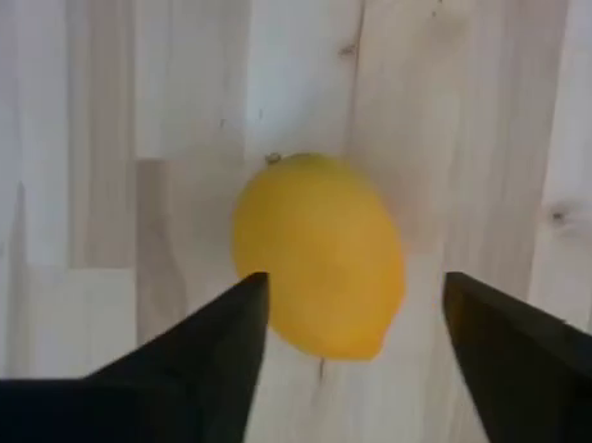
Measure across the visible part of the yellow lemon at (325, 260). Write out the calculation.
Actual size ~ 7.6 cm
Edges: (266, 169), (380, 346)
Size in the image = sqrt((380 - 266)**2 + (346 - 169)**2) = 211 px
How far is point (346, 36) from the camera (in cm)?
17.3
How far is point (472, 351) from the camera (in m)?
0.092
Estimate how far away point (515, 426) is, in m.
0.076
